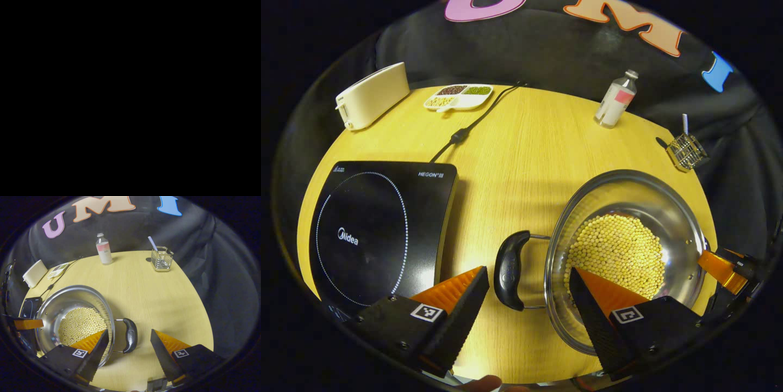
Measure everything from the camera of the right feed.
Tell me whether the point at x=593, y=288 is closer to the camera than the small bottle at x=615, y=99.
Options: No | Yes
Yes
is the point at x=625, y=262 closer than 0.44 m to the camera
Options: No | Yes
Yes
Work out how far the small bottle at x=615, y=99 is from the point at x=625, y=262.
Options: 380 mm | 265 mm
380 mm
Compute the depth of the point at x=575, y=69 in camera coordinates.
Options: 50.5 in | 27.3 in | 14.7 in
14.7 in
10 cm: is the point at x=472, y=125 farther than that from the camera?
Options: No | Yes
Yes
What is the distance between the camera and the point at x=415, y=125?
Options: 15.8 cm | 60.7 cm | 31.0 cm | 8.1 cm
31.0 cm
